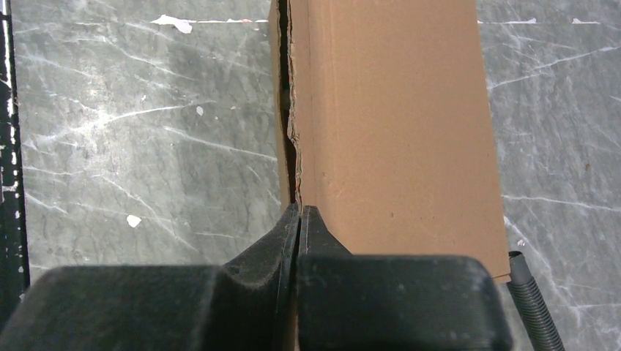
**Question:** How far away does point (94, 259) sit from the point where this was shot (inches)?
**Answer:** 9.7

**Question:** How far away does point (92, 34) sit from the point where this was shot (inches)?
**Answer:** 10.4

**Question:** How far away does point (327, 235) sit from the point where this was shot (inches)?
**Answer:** 4.0

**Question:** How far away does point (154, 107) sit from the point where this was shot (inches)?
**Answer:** 10.6

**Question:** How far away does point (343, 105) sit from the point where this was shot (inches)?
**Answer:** 8.9

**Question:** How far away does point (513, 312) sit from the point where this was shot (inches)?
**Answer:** 13.2

